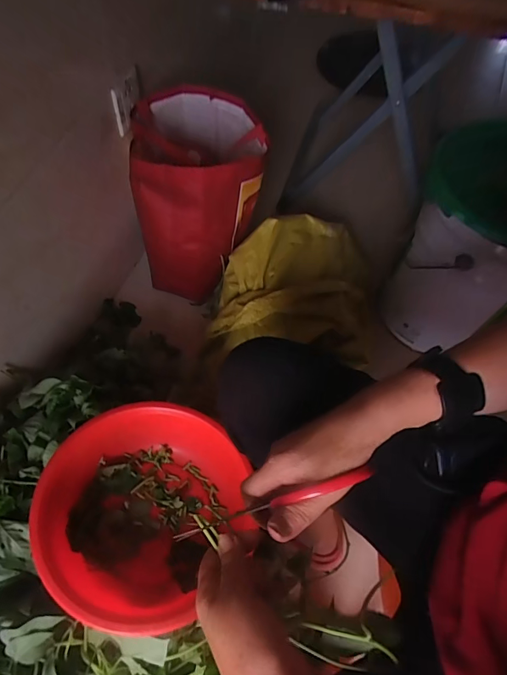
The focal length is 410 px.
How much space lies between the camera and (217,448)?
0.589 metres

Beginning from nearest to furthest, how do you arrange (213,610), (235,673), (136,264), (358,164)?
(235,673)
(213,610)
(136,264)
(358,164)

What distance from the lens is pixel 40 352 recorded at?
0.839 m

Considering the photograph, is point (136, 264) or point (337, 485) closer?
point (337, 485)

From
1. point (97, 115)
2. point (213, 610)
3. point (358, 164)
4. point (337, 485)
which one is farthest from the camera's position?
point (358, 164)

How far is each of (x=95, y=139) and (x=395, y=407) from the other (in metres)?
0.833

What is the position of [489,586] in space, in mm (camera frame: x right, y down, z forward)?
(192, 205, 337)

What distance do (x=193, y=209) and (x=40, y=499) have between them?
660 mm

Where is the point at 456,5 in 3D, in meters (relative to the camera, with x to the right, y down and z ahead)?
(0.359, -0.592, 0.847)

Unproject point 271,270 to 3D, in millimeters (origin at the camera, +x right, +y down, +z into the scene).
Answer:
(38, -154, 1008)

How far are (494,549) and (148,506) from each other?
1.445ft

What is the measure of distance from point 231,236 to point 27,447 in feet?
2.209

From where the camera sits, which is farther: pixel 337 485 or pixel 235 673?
pixel 337 485

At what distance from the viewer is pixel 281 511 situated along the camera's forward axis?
12.70 inches

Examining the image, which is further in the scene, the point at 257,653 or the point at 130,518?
the point at 130,518

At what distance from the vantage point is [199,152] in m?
1.103

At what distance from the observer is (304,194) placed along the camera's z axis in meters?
1.525

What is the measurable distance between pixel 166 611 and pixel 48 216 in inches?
28.48

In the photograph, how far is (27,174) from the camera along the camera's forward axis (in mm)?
709

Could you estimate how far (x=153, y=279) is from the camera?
3.813ft

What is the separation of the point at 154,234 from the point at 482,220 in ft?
2.242

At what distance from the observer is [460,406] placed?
1.198 ft

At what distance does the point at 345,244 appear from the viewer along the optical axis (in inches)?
45.79
